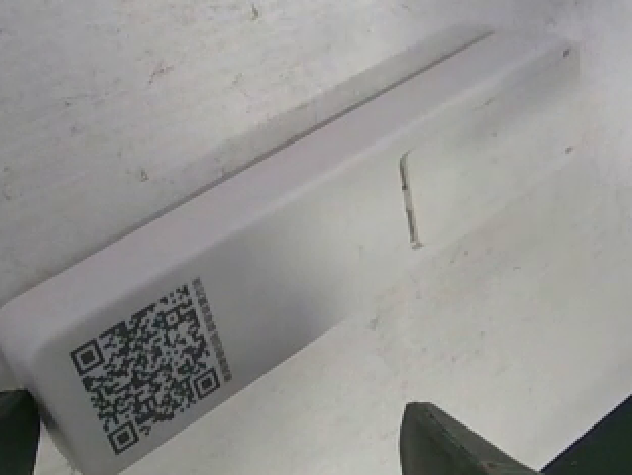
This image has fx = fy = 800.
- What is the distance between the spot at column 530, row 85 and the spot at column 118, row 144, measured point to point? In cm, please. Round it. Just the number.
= 10
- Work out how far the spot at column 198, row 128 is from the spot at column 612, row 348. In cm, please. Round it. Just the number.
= 21
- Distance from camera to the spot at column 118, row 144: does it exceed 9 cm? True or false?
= True
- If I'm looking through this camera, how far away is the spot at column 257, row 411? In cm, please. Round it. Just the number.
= 20
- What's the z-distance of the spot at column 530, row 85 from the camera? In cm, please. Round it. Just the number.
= 20
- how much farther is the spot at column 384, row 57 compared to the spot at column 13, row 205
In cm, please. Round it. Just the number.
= 5
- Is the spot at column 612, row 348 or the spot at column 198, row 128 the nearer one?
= spot at column 198, row 128
